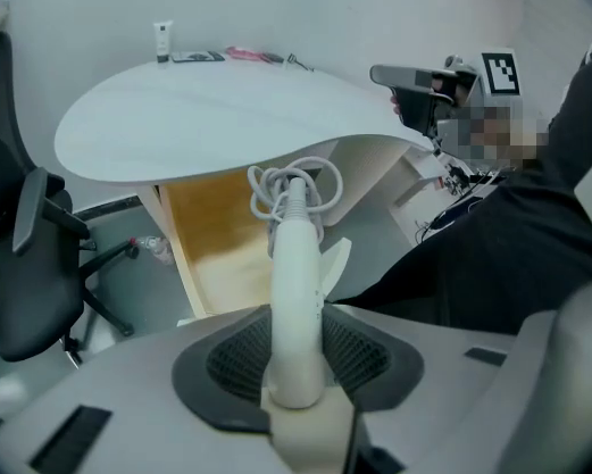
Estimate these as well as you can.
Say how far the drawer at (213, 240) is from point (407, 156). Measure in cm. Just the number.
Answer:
163.9
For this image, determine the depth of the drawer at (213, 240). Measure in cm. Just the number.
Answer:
35.9
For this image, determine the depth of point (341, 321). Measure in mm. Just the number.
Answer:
90
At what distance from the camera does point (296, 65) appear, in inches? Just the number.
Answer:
19.1
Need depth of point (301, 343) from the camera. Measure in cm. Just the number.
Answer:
10.1
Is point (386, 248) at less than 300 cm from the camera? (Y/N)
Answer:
Y
